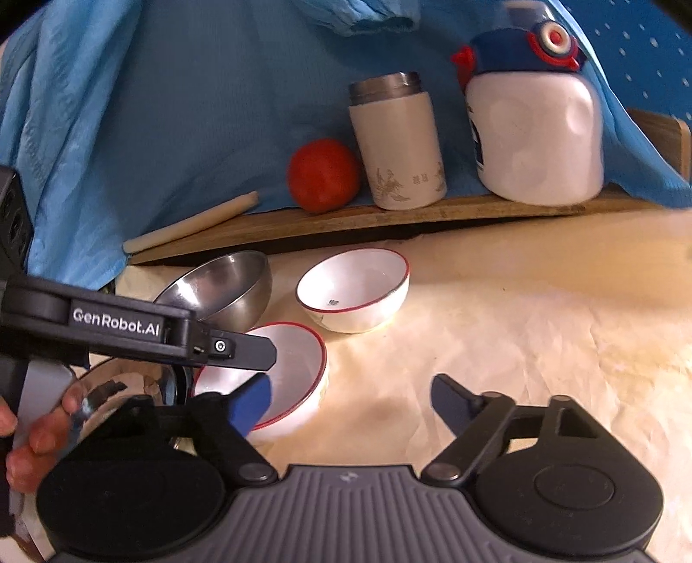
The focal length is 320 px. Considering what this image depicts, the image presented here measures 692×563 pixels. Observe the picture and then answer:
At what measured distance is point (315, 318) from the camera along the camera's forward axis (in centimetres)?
22.6

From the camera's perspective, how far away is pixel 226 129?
32.4cm

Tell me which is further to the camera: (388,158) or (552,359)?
(388,158)

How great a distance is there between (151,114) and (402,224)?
1.173 feet

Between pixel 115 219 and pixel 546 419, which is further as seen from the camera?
pixel 115 219

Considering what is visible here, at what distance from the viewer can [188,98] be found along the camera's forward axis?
0.990 feet

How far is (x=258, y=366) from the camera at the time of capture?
6.51 inches

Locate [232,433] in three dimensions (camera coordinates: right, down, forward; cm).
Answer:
(-2.8, 3.2, 6.9)

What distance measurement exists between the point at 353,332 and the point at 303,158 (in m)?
0.163

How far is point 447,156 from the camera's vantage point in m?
0.265

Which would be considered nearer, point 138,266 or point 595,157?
point 595,157

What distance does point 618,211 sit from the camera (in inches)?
7.18

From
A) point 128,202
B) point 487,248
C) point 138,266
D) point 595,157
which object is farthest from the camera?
point 138,266

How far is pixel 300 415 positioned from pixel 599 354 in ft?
0.609

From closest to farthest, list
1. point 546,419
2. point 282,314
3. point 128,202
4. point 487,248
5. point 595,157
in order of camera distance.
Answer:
point 546,419 < point 595,157 < point 487,248 < point 282,314 < point 128,202

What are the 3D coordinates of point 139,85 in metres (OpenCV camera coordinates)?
(-0.280, -0.286, 0.285)

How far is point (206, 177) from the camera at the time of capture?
1.195ft

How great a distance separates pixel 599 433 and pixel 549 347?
0.129 m

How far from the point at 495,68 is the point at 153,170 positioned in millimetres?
416

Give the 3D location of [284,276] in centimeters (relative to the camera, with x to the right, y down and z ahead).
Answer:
(-6.9, -2.5, 33.4)

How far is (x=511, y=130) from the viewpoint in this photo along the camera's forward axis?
176 mm

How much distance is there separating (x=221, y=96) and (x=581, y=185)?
0.375 metres

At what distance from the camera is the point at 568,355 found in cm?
16.5
